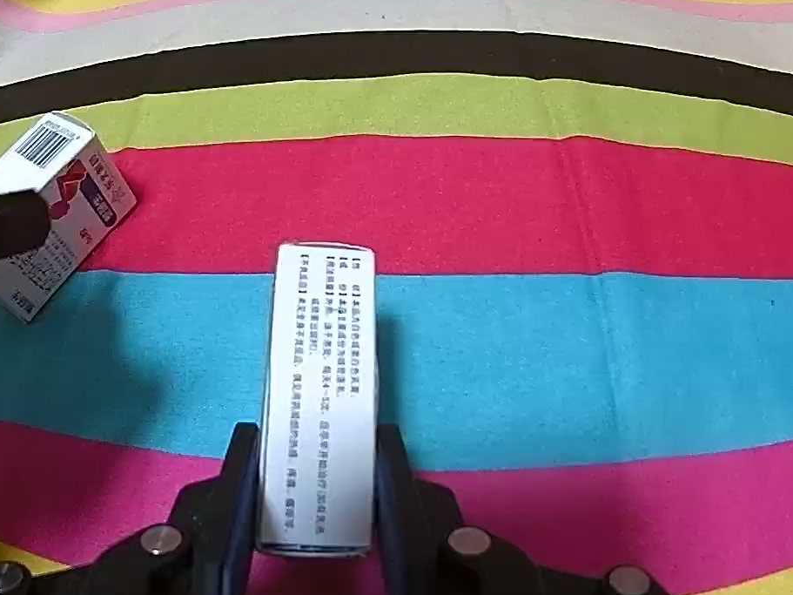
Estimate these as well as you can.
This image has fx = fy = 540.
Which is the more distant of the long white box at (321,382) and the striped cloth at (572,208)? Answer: striped cloth
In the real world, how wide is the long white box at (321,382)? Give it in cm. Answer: 2.4
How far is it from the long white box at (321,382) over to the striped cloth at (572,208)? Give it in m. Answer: 0.122
